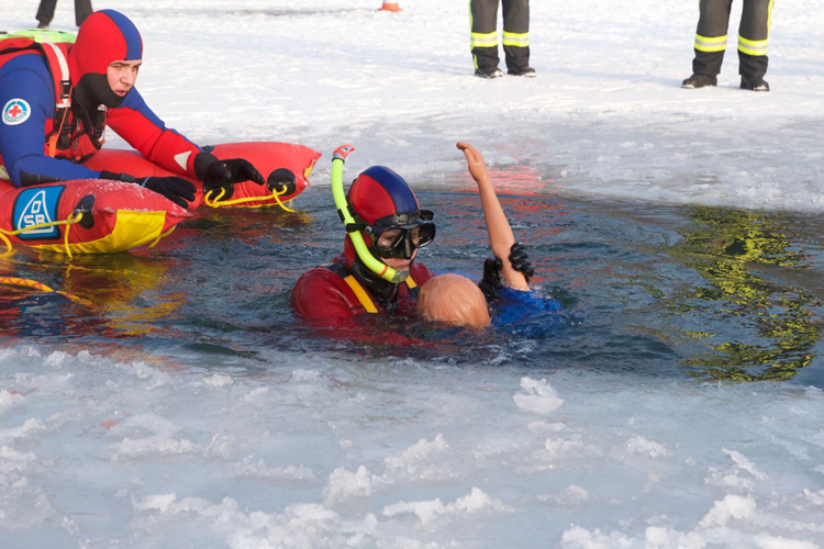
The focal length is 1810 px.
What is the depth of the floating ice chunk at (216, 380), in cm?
568.7
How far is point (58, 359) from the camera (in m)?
6.055
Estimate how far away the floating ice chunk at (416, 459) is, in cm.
462.5
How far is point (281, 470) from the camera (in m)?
4.523
